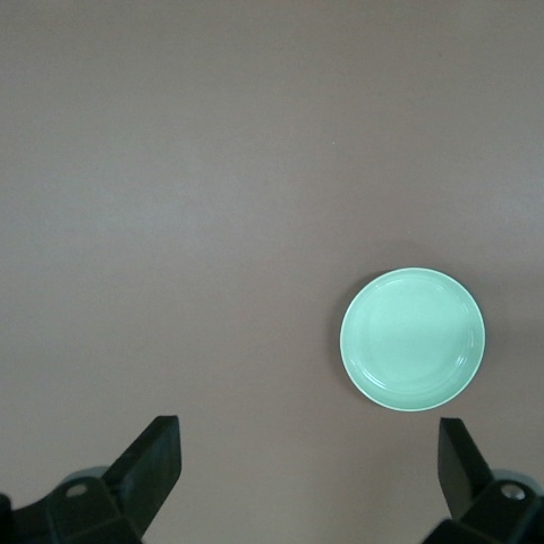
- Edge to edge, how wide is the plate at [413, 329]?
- 19.8 centimetres
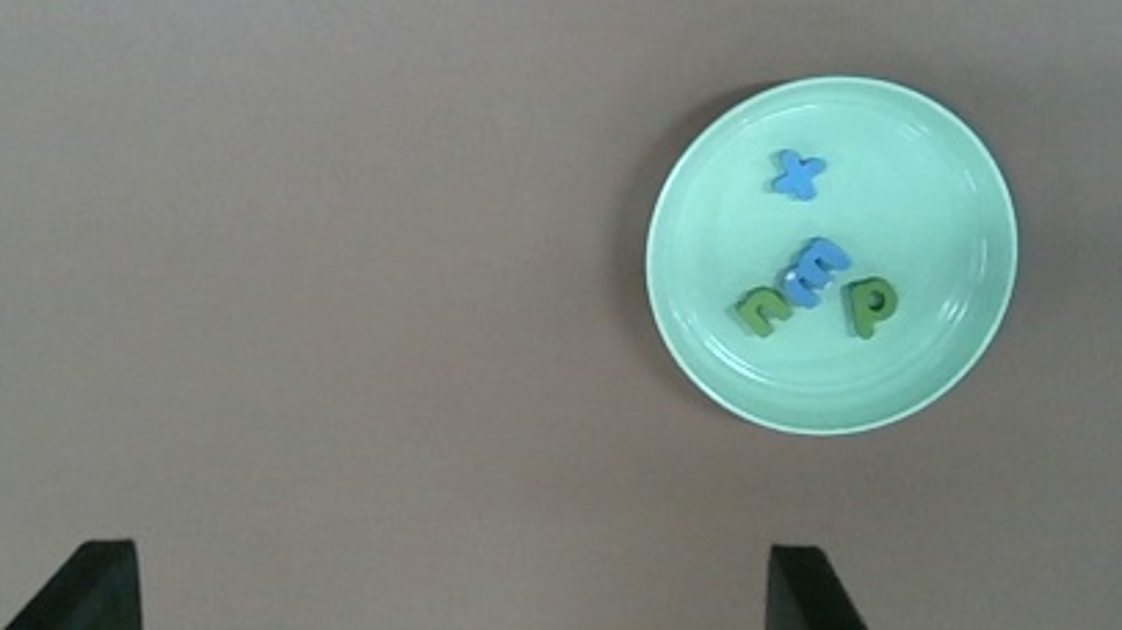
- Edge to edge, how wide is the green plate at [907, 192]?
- 19.8 centimetres
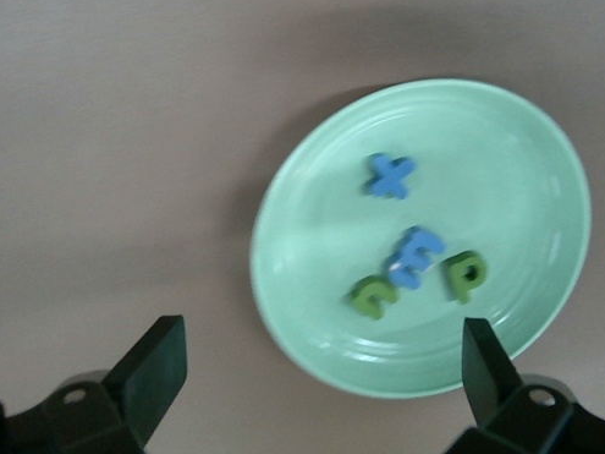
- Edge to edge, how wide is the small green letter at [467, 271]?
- 2.6 centimetres
